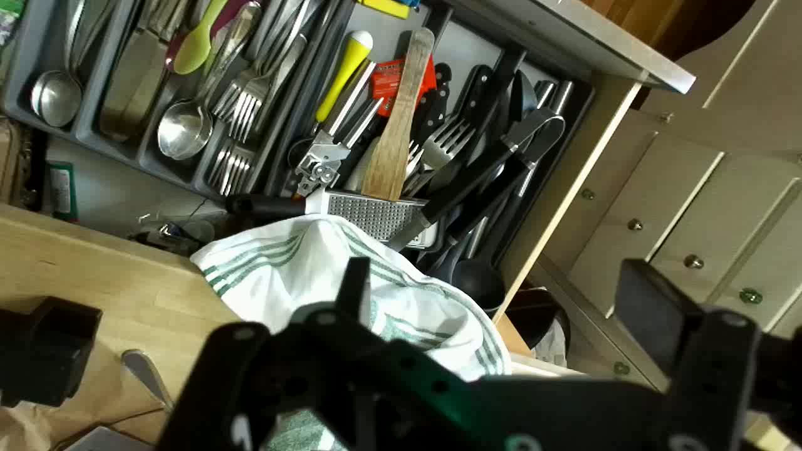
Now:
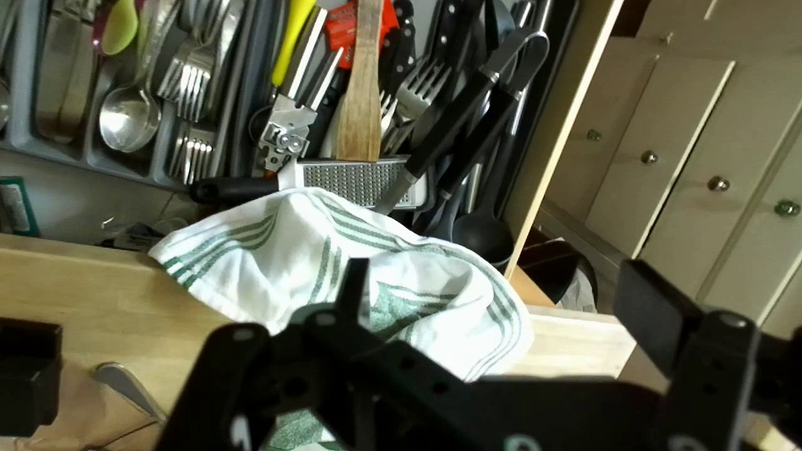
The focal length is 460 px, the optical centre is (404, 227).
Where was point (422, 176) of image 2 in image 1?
[435, 223]
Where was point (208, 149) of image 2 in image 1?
[246, 167]
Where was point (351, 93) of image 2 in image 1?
[385, 138]
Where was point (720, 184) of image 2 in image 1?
[695, 262]
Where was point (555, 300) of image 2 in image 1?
[531, 346]
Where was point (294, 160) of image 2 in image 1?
[323, 189]
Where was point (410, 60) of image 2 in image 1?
[440, 116]
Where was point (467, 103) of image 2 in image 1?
[485, 166]
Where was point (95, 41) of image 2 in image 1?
[168, 59]
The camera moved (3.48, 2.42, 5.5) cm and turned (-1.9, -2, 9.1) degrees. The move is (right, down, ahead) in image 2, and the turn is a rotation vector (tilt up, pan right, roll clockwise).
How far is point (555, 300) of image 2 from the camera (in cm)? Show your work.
In image 1: (531, 346)
Lens distortion: small
Corrected for the turn = (531, 346) rotated by (1.9, 2, -9.1) degrees = (564, 308)
Parallax in x = 564 - 555 = 9 px, too small to triangulate
Estimated depth ≈ 94.6 cm
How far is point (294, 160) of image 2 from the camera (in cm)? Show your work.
In image 1: (323, 189)
Lens distortion: small
Corrected for the turn = (323, 189) rotated by (1.9, 2, -9.1) degrees = (333, 186)
Parallax in x = 333 - 294 = 39 px
Pixels from centre = 333 - 404 = -71 px
Depth = (focal length * move right - pixels from centre * move ahead) / parallax = (460 * 3.48 - (-71) * 5.5) / 39 = (1600.8 - (-390.5)) / 39 = 1991.3 / 39 = 51.1 cm
